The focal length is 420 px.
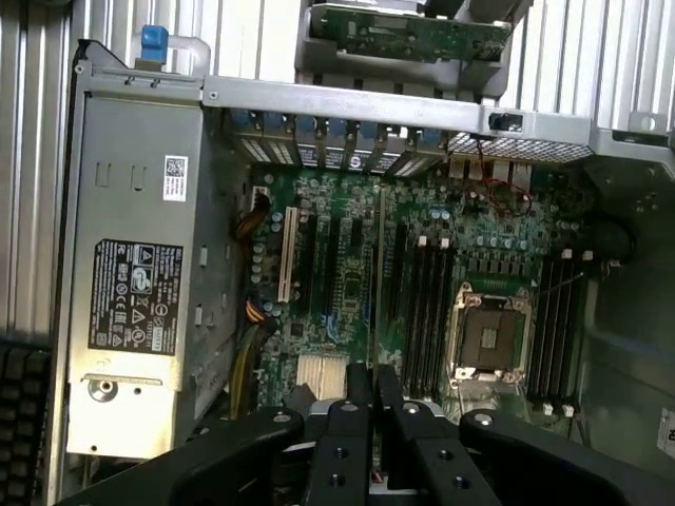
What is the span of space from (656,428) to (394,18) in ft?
1.24

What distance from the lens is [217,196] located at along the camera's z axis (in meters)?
0.29

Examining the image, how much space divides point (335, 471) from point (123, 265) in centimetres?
20.7

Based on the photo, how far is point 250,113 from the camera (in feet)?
0.88

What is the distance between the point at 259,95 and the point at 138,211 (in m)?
0.10

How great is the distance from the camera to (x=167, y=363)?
0.24 metres

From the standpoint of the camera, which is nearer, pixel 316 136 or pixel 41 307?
pixel 316 136

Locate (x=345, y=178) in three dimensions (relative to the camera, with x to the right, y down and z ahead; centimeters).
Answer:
(0.8, -7.4, 38.7)

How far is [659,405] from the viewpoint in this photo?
0.32 meters

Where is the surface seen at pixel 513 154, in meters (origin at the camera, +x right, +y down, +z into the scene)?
(0.140, -0.082, 0.327)

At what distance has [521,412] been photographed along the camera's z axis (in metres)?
0.40

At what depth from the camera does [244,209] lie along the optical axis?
377 mm

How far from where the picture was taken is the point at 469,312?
39.6 cm

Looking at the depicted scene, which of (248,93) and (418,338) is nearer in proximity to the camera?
(248,93)

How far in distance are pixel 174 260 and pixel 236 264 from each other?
12.3cm

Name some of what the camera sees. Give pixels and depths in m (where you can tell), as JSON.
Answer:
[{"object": "processor socket", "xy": [492, 331], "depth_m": 0.399}, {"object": "ram", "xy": [381, 274]}]

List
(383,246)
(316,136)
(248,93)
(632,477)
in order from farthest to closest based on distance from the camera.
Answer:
(383,246) > (316,136) > (248,93) > (632,477)

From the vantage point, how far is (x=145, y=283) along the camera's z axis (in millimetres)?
241
